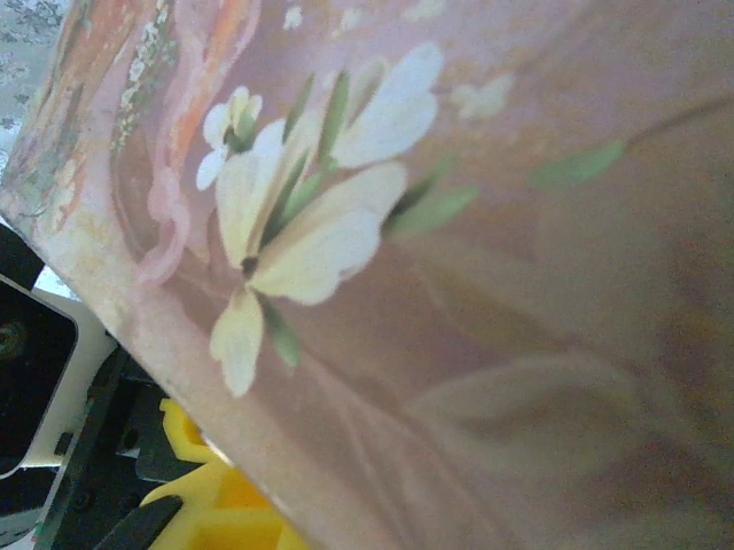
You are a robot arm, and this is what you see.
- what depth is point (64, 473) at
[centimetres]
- approx. 12.7 centimeters
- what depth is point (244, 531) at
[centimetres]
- approx. 5.7 centimeters
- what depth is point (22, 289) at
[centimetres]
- approx. 10.6 centimeters
